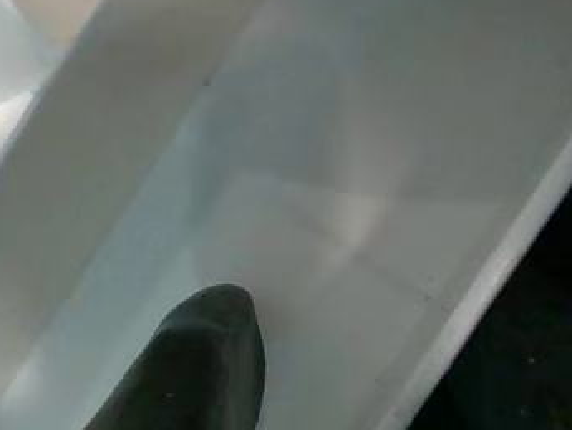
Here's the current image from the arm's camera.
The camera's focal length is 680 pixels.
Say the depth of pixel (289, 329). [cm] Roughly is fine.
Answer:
Approx. 11 cm
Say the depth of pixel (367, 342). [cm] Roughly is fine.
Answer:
Approx. 10 cm
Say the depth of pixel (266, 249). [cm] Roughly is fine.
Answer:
Approx. 12 cm
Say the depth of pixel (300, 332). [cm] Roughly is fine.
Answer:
Approx. 11 cm
